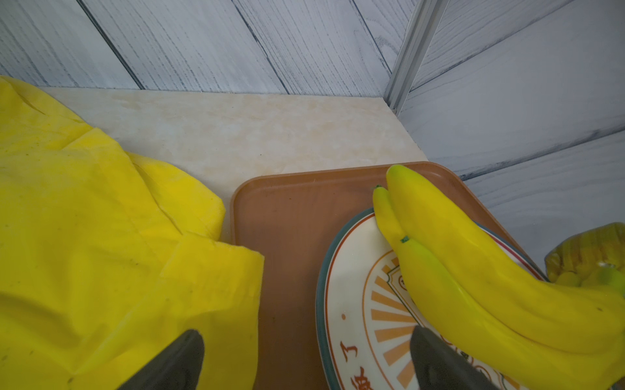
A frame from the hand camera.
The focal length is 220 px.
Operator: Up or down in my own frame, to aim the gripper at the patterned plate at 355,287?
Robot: down
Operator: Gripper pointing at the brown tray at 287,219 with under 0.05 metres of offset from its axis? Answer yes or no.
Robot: yes
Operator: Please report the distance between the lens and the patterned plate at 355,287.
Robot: 0.164 metres
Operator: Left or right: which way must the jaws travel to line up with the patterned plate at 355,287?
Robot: right
